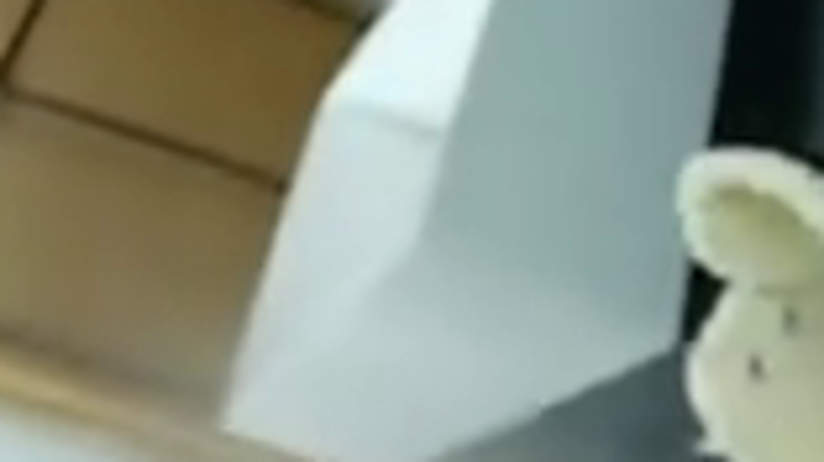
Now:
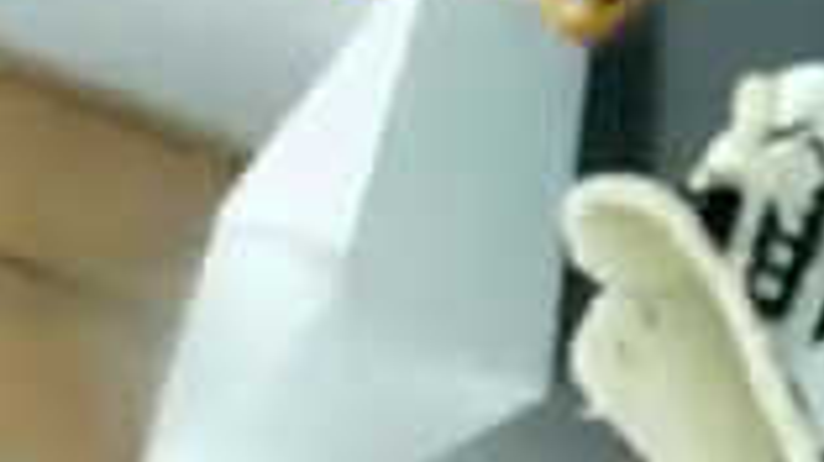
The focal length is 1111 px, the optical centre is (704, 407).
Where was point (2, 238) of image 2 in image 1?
[116, 106]
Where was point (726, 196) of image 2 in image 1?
out of view
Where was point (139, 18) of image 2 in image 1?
out of view
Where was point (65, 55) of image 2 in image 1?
out of view
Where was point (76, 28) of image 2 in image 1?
out of view
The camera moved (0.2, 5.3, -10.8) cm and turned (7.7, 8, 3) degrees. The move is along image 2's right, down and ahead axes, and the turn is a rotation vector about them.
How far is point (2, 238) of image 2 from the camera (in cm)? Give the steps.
In image 1: (116, 106)
Lens distortion: too large to triangulate
Estimated depth: about 144.2 cm
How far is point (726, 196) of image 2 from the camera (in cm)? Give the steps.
In image 1: out of view, so can't triangulate
Estimated depth: about 40.3 cm
